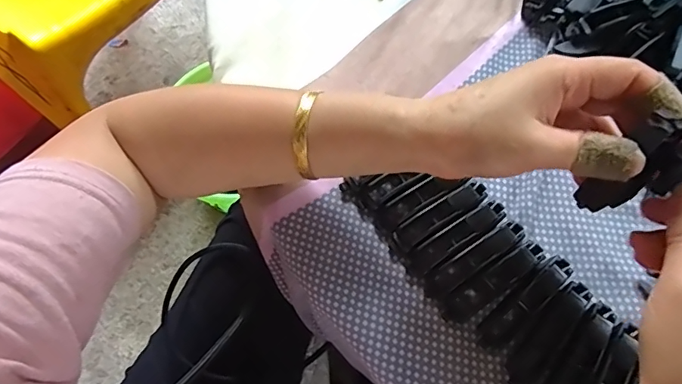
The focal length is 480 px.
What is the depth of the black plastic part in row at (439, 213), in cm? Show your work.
Edge pixels: (396, 244), (483, 186)
True size ≈ 7.1 cm
Apparent size = √((483 − 396)² + (244 − 186)²) = 105 px
Depth = focal length × true size / apparent size = 480 × 7.1 / 105 = 32.5 cm
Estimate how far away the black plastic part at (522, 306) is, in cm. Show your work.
Edge pixels: (564, 259), (482, 345)
True size ≈ 7.6 cm
Apparent size = √((564 − 482)² + (345 − 259)²) = 119 px
Depth = focal length × true size / apparent size = 480 × 7.6 / 119 = 30.7 cm
